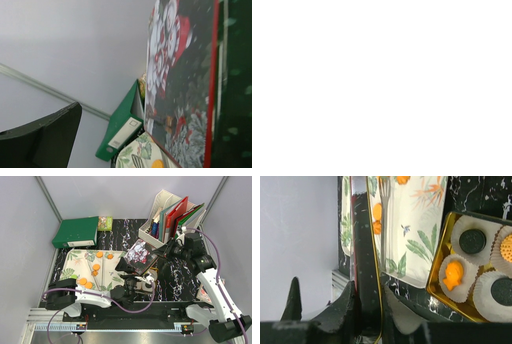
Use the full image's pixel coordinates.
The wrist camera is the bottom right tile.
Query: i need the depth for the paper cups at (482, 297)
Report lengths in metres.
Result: ~0.34 m
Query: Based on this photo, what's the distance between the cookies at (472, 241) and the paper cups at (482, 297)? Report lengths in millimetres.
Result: ~102 mm
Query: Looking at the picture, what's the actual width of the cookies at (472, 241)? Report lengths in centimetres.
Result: ~5 cm
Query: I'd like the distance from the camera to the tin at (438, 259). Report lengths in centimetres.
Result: ~39 cm
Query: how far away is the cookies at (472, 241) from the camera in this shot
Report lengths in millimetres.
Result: ~343 mm
